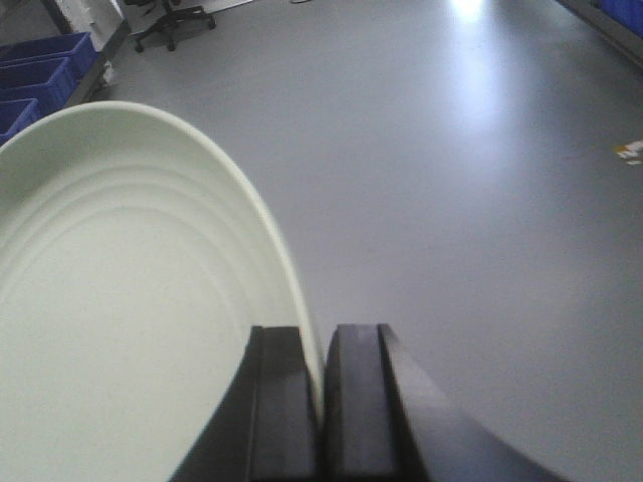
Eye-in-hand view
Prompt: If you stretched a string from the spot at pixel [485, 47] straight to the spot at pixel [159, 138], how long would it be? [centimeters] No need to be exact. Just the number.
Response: 250

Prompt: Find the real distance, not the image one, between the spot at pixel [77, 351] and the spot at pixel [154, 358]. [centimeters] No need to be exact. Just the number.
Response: 3

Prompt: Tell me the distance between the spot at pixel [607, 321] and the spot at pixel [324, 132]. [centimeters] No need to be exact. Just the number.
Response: 132

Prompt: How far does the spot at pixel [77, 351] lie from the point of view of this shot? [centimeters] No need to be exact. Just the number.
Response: 17

